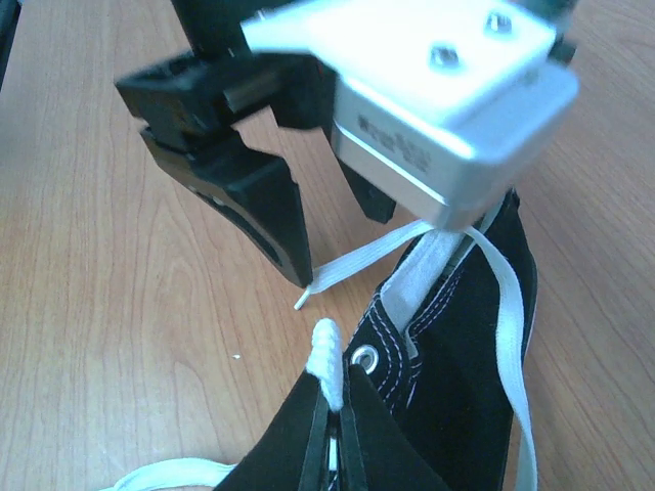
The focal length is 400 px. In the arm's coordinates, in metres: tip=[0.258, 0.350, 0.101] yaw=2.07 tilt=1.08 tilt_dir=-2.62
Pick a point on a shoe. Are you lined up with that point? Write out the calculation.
Shoe: at (410, 411)
Where the gripper would land if it went straight down: (332, 386)
Offset right in the picture ≈ 0.023 m
Offset up in the picture ≈ 0.003 m
Picture right, in the arm's axes = (cos(yaw), sin(yaw)) = (cos(2.07), sin(2.07)) = (-0.479, 0.878)
Picture up, in the arm's axes = (-sin(yaw), cos(yaw)) = (-0.878, -0.479)
Move = offset right × picture right + offset up × picture up = 0.023 × (-0.479, 0.878) + 0.003 × (-0.878, -0.479) = (-0.014, 0.019) m
Target = tip + move = (0.258, 0.350) + (-0.014, 0.019) = (0.244, 0.369) m
Distance to move = √((-0.014)² + 0.019²) = 0.024 m
Lined up (within 0.02 m)? 0.024 ≥ 0.02, so no
